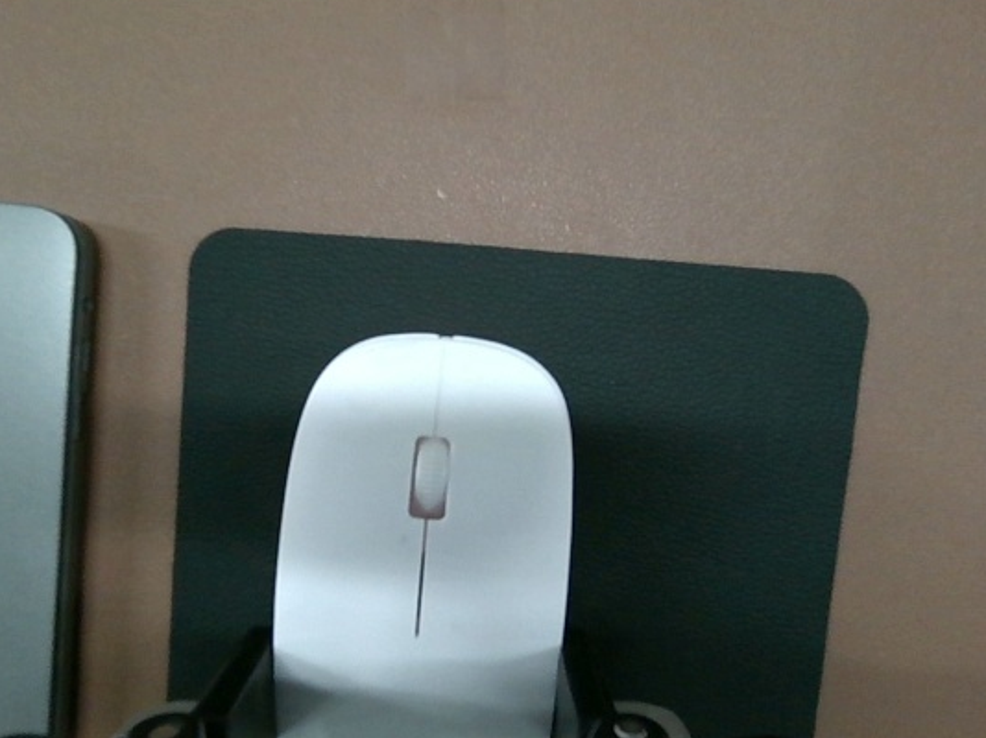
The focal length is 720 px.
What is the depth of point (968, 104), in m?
0.17
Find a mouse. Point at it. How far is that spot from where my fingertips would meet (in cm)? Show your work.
Where the fingertips would meet: pixel (415, 663), depth: about 16.4 cm
Mouse: pixel (427, 532), depth: about 14.1 cm
Forward = object depth - fingertip depth = 14.1 - 16.4 = -2.3 cm
Right of the fingertips: about 0.4 cm
Down from the fingertips: about -3.5 cm
Distance = sqrt(forward^2 + right^2 + down^2) = sqrt((-2.3)^2 + 0.4^2 + (-3.5)^2) = 4.2 cm
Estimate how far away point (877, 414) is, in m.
0.17
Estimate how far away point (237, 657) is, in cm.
14.2
